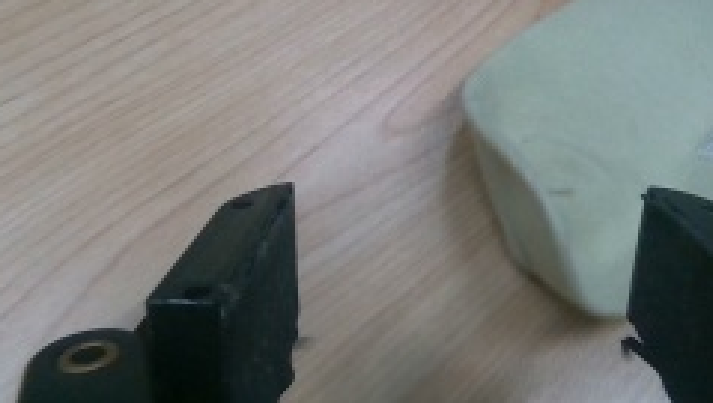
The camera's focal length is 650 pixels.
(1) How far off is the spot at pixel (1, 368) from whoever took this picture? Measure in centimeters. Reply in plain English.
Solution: In camera coordinates, the spot at pixel (1, 368) has a depth of 12.0 cm.
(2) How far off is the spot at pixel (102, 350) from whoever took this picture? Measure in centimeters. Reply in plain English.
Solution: In camera coordinates, the spot at pixel (102, 350) has a depth of 7.1 cm.
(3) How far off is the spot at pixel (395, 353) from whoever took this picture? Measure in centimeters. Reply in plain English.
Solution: In camera coordinates, the spot at pixel (395, 353) has a depth of 12.6 cm.
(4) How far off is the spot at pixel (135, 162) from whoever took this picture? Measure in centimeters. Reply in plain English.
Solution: In camera coordinates, the spot at pixel (135, 162) has a depth of 14.3 cm.
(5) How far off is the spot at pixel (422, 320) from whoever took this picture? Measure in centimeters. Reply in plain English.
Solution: In camera coordinates, the spot at pixel (422, 320) has a depth of 13.0 cm.
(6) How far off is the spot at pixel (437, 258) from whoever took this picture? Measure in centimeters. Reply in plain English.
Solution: In camera coordinates, the spot at pixel (437, 258) has a depth of 13.7 cm.
